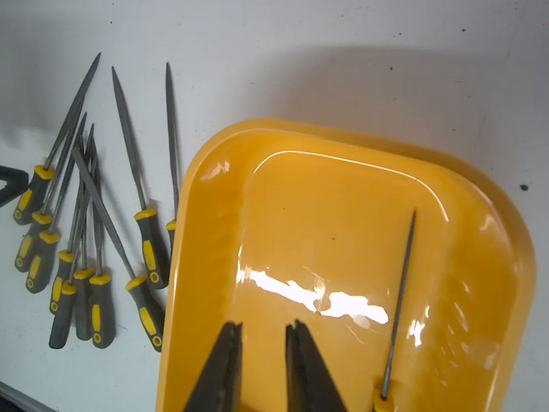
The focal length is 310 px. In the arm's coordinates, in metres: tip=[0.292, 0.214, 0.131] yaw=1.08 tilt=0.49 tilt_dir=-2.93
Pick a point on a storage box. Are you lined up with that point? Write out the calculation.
Storage box: pixel (315, 224)
Where the gripper would land: (317, 226)
Error right in the picture ≈ -0.001 m
Error up in the picture ≈ 0.002 m
Picture right, in the arm's axes = (cos(yaw), sin(yaw)) = (cos(1.08), sin(1.08)) = (0.471, 0.882)
Picture up, in the arm's axes = (-sin(yaw), cos(yaw)) = (-0.882, 0.471)
Move = error right × picture right + error up × picture up = -0.001 × (0.471, 0.882) + 0.002 × (-0.882, 0.471) = (-0.002, 0.000) m
Target = tip + move = (0.292, 0.214) + (-0.002, 0.000) = (0.290, 0.214) m
Length of the move = √((-0.002)² + 0.000²) = 0.002 m
Lined up (within 0.02 m)? 0.002 < 0.02, so yes
